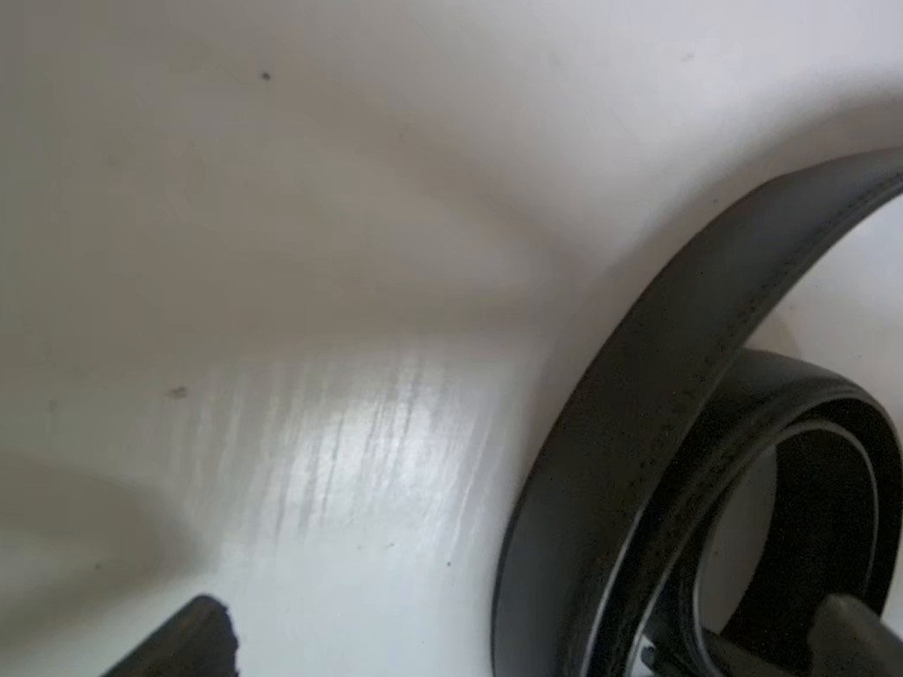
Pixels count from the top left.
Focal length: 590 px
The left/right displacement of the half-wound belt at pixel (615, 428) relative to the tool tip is 0.020 m right.
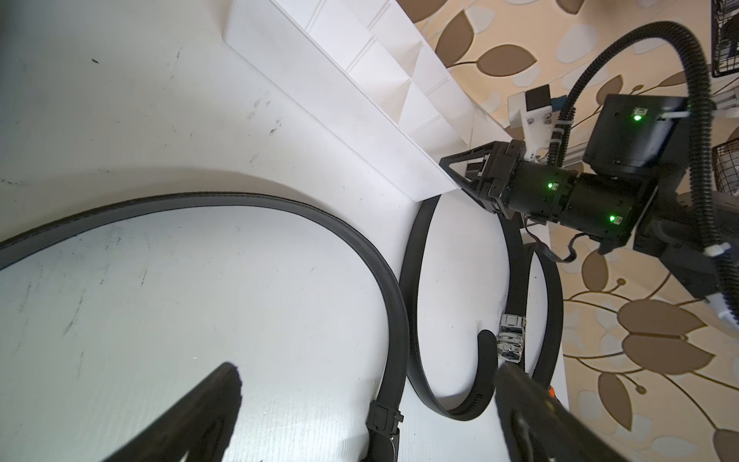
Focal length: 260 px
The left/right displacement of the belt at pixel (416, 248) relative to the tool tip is 0.068 m right.
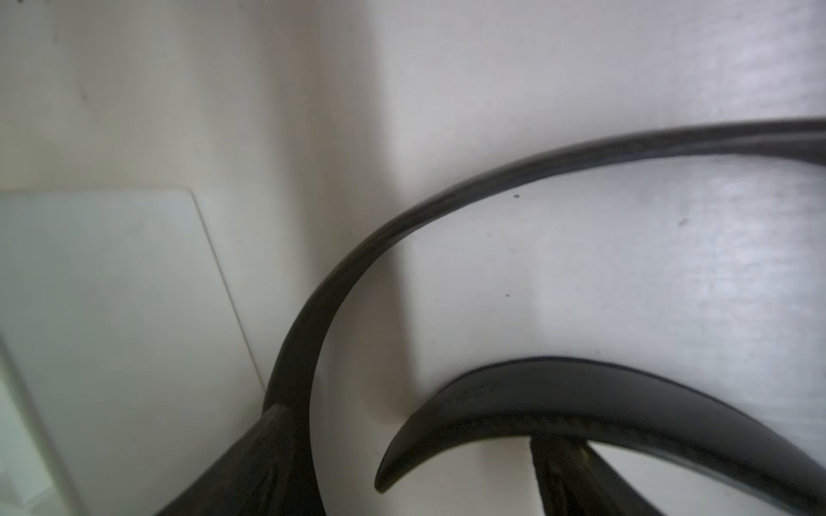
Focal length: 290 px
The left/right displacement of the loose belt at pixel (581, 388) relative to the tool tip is 0.053 m right.
